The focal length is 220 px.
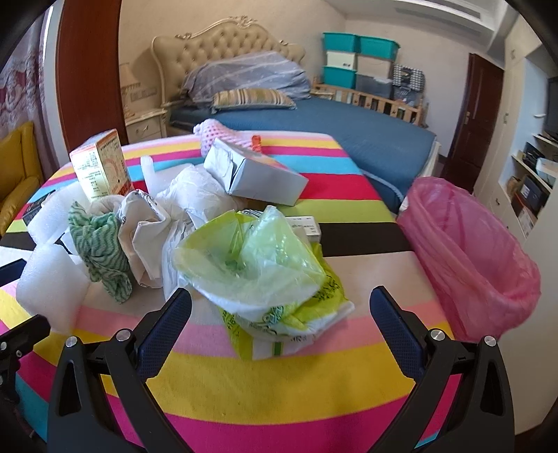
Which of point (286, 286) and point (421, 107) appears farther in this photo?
point (421, 107)

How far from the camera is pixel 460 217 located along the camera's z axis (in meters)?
0.275

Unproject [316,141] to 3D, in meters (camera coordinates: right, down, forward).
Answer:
(0.072, -0.182, 0.412)

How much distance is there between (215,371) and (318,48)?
3895 mm

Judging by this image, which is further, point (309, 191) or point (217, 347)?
point (309, 191)

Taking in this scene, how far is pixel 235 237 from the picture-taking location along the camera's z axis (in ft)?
0.418

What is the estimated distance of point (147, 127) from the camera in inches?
51.54

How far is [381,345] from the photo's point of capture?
12.6 cm

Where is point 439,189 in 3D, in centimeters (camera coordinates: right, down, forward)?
(24.6, -6.4, 26.5)

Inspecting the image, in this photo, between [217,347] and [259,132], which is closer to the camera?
[217,347]

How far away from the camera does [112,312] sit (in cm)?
12.8

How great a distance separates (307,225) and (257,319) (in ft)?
0.278

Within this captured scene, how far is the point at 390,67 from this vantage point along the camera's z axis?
209.4cm

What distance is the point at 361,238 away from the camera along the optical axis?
0.208 metres

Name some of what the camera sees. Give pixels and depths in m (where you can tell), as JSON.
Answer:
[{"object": "green plastic bag", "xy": [258, 258], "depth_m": 0.115}, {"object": "pink-lined bin", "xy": [471, 258]}]

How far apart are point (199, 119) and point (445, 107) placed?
3.740 m

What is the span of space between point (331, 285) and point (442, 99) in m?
4.112

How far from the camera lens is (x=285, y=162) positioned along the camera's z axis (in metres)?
0.326
